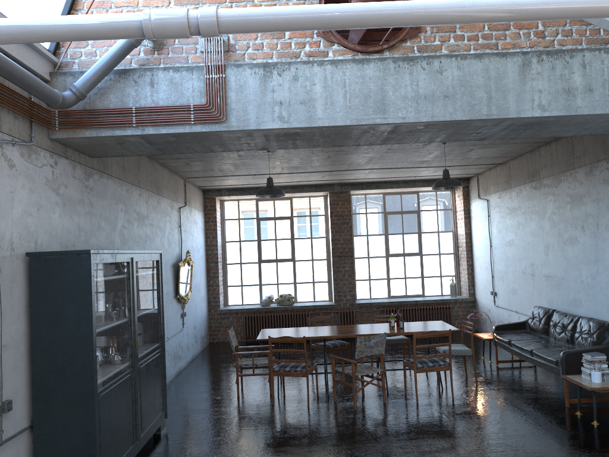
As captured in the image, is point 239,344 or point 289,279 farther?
point 289,279

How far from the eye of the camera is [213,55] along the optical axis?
5.24m

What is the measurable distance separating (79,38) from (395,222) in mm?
12755

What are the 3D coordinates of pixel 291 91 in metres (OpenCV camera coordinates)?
(-0.13, -1.36, 5.25)

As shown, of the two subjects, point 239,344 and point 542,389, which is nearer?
point 542,389

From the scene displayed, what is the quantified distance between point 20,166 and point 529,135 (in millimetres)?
5401

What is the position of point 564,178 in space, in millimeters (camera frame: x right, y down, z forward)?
(4266, -816, 8668)

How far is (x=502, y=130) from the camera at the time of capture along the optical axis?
19.0 ft

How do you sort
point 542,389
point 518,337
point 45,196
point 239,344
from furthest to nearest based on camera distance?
1. point 239,344
2. point 518,337
3. point 542,389
4. point 45,196

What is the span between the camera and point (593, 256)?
790 centimetres

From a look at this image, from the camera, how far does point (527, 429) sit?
242 inches

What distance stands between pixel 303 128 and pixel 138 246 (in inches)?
152

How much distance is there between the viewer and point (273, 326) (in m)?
13.2

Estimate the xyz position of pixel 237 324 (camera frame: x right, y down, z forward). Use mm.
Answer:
(-1704, 2431, 13434)

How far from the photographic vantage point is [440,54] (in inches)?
212

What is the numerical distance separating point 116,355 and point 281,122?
2838 mm

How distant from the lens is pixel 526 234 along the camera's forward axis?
10242 millimetres

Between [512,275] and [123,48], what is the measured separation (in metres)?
8.91

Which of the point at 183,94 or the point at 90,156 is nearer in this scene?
the point at 183,94

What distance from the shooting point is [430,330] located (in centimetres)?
810

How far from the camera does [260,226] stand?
14326mm

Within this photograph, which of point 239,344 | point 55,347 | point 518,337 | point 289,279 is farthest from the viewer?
point 289,279

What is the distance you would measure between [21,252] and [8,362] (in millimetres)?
939
